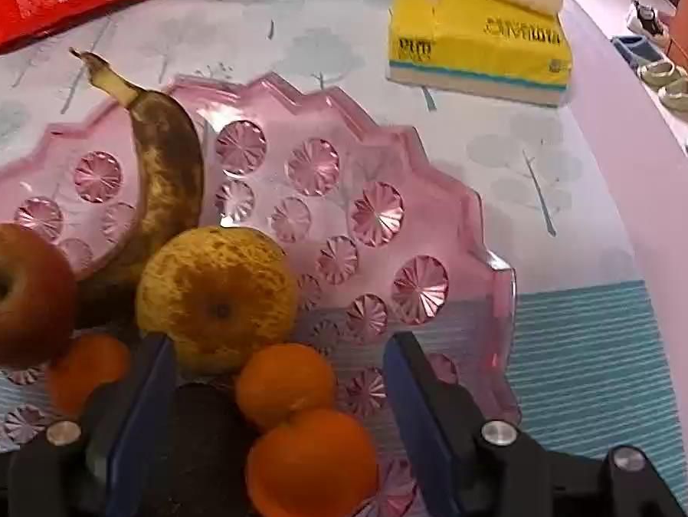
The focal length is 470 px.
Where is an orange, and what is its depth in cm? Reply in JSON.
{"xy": [287, 378], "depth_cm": 16.8}
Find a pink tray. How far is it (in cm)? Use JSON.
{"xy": [381, 235], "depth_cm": 20.8}
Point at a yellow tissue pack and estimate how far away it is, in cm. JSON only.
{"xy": [458, 38], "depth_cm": 28.1}
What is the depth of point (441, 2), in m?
0.29
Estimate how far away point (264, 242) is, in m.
0.20
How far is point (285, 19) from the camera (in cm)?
40.4
